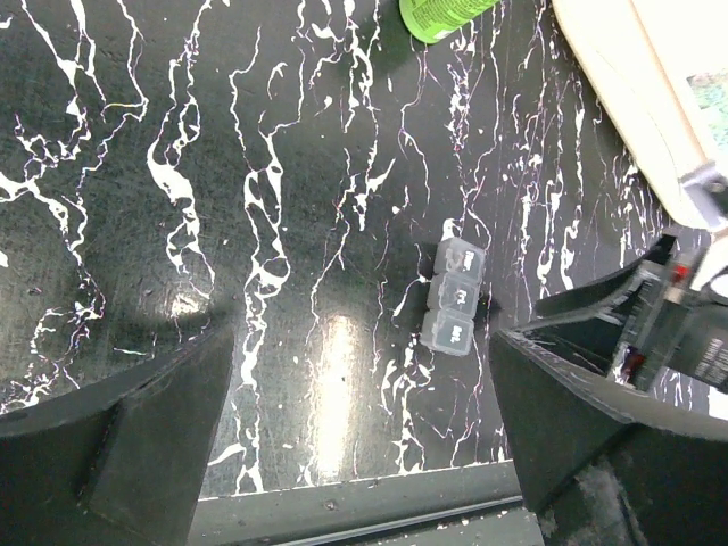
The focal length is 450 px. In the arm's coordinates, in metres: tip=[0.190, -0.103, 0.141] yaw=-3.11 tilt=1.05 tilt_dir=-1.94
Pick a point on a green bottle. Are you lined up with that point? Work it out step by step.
Green bottle: at (430, 19)
Where the gripper would land if lowered straight down: (232, 318)
Offset right in the image ≈ 0.134 m
Offset up in the image ≈ 0.223 m
Image right, in the arm's axes = (cos(yaw), sin(yaw)) = (cos(-3.11), sin(-3.11)) = (-1.000, -0.032)
Image up, in the arm's axes = (-sin(yaw), cos(yaw)) = (0.032, -1.000)
Move = offset right × image right + offset up × image up = 0.134 × (-1.000, -0.032) + 0.223 × (0.032, -1.000) = (-0.127, -0.227) m
Goal = tip + move = (0.190, -0.103) + (-0.127, -0.227) = (0.063, -0.330) m
Distance to move = √((-0.127)² + (-0.227)²) = 0.260 m
Lined up (within 0.02 m)? 0.260 ≥ 0.02, so no
